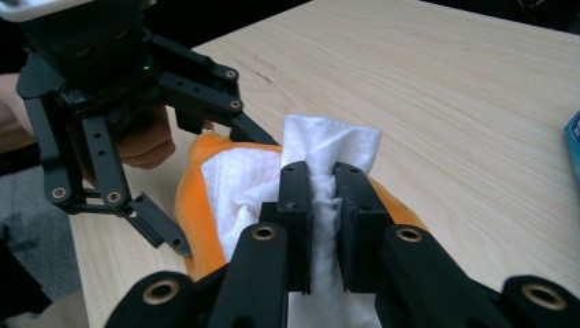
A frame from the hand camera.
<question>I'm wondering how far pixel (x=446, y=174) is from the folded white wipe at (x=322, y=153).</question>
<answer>7.3 inches</answer>
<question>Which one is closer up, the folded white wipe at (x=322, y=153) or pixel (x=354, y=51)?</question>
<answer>The folded white wipe at (x=322, y=153)</answer>
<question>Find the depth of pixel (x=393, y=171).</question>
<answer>10.3 inches</answer>
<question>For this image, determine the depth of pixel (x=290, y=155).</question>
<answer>4.7 inches</answer>
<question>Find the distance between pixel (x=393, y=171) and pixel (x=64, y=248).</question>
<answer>49.4 inches</answer>
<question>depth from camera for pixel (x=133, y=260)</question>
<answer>9.2 inches</answer>
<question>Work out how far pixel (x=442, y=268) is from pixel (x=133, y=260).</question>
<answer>9.4 inches</answer>
